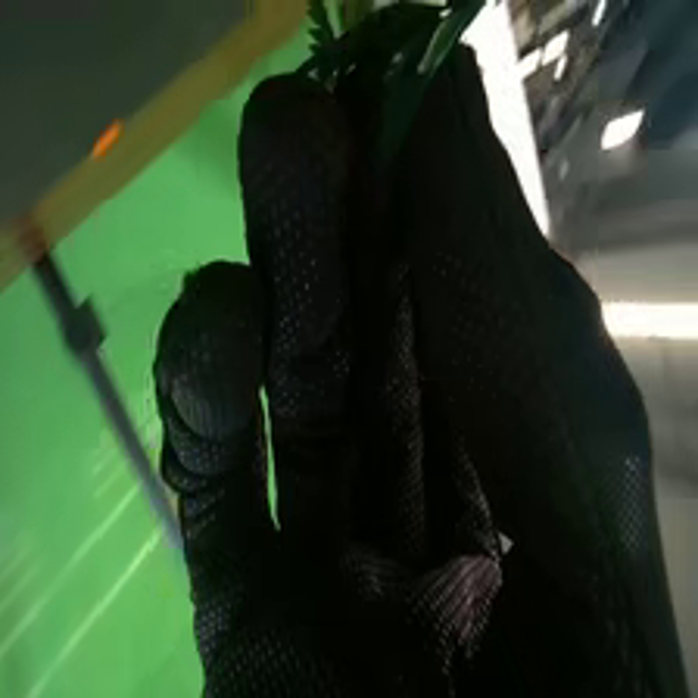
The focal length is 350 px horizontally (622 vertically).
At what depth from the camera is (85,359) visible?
37.8 centimetres

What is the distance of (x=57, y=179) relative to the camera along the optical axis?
0.865 ft

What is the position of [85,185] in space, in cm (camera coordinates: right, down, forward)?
(-23.6, -8.0, 30.9)

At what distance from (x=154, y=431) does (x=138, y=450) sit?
23 mm

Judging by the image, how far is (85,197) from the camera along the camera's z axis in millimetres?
329

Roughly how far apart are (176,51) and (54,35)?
109 millimetres

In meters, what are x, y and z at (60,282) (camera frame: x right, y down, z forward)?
(-0.308, -0.038, 0.369)

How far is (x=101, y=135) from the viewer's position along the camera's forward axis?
0.878 feet

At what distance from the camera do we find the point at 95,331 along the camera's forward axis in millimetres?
382

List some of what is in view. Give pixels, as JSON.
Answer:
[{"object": "green leafy sprig", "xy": [409, 51]}]

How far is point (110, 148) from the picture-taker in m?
0.296

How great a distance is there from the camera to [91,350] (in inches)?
14.97

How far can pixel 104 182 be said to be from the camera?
0.338 meters

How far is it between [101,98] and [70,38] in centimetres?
6.2
